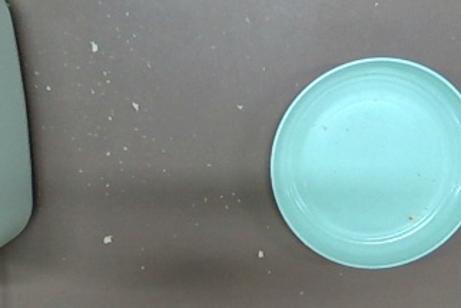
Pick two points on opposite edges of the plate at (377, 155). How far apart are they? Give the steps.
Real span ≈ 20.0 cm
Opposite edges: (377, 58), (377, 267)
Apparent span = 267 - 58 = 209 px
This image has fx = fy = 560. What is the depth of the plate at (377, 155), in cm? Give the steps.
Distance from the camera = focal length × real span / apparent span = 560 × 20.0 / 209 = 53.6 cm
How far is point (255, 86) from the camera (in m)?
0.52
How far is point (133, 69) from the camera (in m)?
0.52
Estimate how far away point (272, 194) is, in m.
0.54
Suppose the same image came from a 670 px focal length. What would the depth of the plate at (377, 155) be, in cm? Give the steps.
Distance from the camera = focal length × real span / apparent span = 670 × 20.0 / 209 = 64.1 cm
